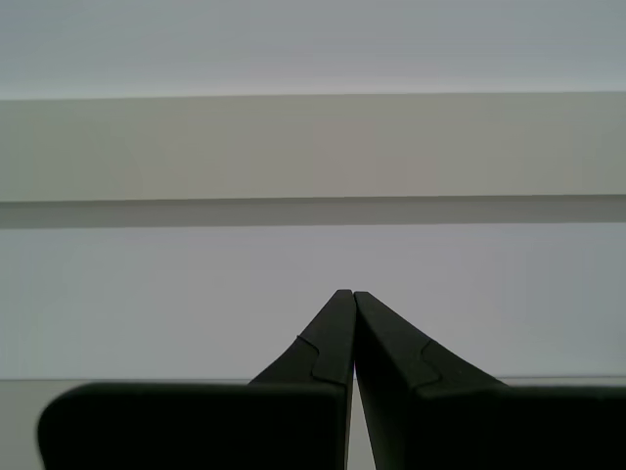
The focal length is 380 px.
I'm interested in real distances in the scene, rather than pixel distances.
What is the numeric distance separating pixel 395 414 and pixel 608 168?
540 millimetres

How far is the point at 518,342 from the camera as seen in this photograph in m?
0.578

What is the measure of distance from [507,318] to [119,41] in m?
0.630

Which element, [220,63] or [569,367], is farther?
[569,367]

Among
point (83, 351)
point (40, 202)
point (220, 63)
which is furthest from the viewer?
point (83, 351)

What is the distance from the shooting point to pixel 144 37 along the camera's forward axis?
1.378ft

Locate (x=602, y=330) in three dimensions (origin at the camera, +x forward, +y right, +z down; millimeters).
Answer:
(572, 433, 143)

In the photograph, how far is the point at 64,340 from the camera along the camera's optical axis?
574 millimetres

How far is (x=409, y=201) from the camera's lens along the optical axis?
515 millimetres

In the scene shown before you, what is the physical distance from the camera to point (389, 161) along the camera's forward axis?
45.0 cm

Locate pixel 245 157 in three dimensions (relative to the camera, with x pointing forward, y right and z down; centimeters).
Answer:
(44.4, -8.7, -9.3)

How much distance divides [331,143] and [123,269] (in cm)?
35.0

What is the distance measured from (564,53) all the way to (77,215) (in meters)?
0.644

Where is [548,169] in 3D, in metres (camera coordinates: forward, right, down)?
(0.459, 0.281, -0.082)

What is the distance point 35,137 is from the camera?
1.426 feet

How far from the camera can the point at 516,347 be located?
580 mm

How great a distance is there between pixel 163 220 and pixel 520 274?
516mm

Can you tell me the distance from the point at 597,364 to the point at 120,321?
2.430 feet

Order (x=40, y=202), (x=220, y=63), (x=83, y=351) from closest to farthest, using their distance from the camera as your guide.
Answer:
(x=220, y=63), (x=40, y=202), (x=83, y=351)

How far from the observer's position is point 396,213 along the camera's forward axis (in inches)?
20.54

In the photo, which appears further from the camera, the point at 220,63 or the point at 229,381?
the point at 229,381

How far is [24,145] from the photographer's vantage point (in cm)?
43.7

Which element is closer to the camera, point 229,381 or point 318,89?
point 318,89
